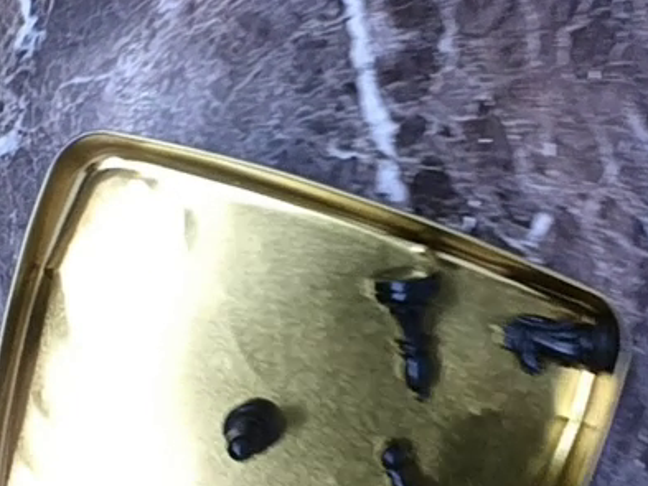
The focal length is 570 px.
Q: Estimate the true distance between the spot at pixel (225, 453) and the spot at pixel (208, 74). Use a full sentence.
A: Measured point to point, the spot at pixel (225, 453) and the spot at pixel (208, 74) are 11 centimetres apart.
Q: Distance of the spot at pixel (208, 74) from the lens? Use a full sentence.
A: The distance from the camera to the spot at pixel (208, 74) is 17 centimetres.
Q: Find the distance between the spot at pixel (474, 86) and the spot at pixel (159, 129). Use a full sentence.
A: Measured in 3D, the distance from the spot at pixel (474, 86) to the spot at pixel (159, 129) is 10 centimetres.
Q: Checking: how far is the spot at pixel (474, 86) from my camera right now? Use a full sentence.
A: The distance from the camera to the spot at pixel (474, 86) comes out to 16 centimetres.
Q: I'd like the distance from the camera to the spot at pixel (159, 129). Use a full sentence.
A: The depth at the spot at pixel (159, 129) is 17 centimetres.
